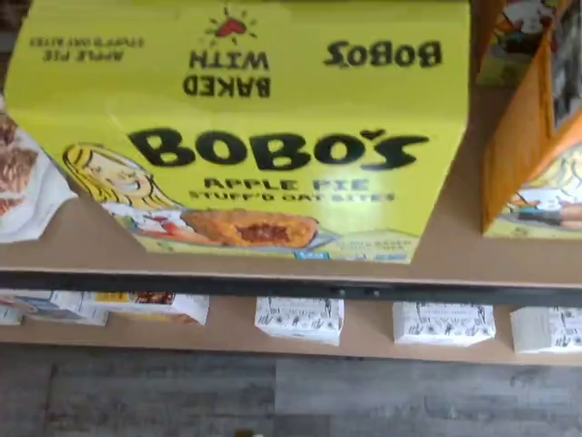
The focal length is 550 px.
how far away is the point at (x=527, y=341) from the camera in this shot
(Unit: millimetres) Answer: 840
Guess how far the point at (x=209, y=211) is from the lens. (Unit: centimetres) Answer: 24.9
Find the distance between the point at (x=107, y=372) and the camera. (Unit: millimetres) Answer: 1036
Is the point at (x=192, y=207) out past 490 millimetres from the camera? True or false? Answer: false
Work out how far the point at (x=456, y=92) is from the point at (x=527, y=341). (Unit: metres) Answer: 0.762
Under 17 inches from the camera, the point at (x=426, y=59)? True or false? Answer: true
